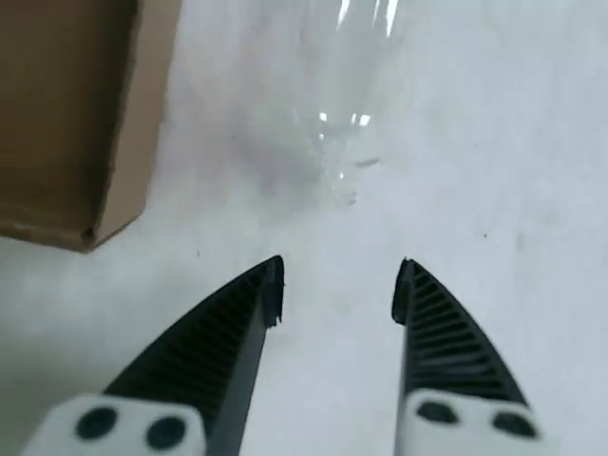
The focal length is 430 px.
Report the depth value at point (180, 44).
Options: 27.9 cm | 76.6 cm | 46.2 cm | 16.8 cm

16.8 cm

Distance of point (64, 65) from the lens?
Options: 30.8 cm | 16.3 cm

16.3 cm

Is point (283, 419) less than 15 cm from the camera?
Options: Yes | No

No

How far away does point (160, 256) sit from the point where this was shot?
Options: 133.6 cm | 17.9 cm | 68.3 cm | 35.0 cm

17.9 cm

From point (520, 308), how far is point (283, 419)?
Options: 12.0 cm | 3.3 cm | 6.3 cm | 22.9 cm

12.0 cm

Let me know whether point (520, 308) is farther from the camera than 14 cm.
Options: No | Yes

Yes

